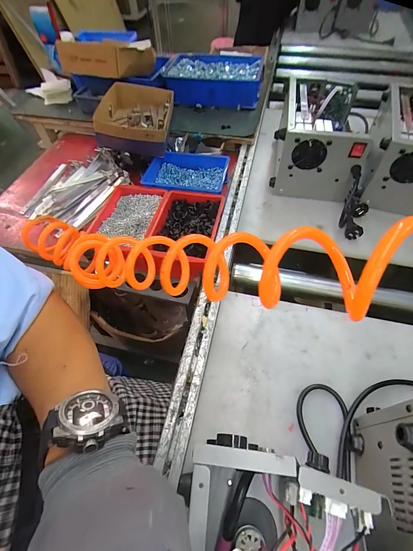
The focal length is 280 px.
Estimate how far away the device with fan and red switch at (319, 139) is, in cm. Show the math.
Edge pixels: (319, 79), (320, 201)
Real span ~ 29.8 cm
Apparent span = sqrt((320 - 319)**2 + (201 - 79)**2) = 122 px
Depth = focal length * real span / apparent span = 280 * 29.8 / 122 = 68.4 cm
